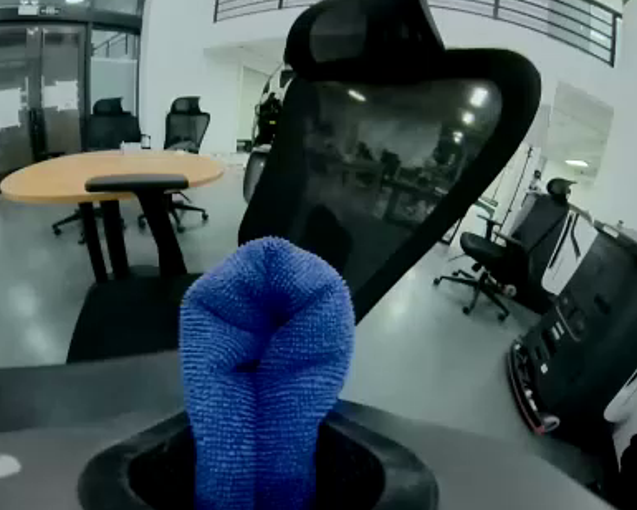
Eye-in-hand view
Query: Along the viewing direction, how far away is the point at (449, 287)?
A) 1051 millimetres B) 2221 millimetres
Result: B
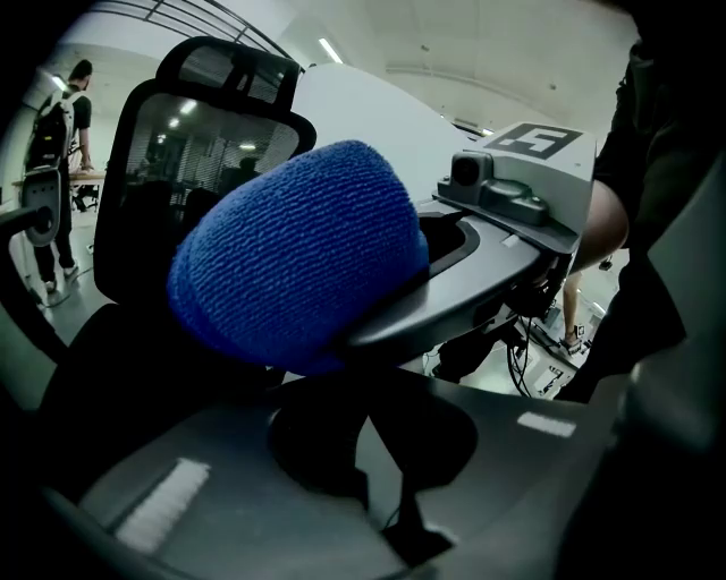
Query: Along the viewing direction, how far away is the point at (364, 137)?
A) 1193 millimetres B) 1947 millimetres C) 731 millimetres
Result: B
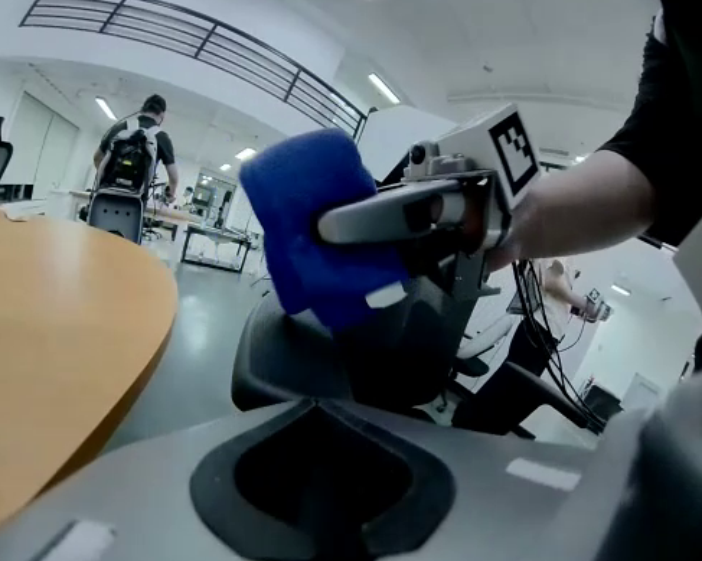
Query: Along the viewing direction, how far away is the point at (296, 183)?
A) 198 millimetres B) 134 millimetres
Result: B
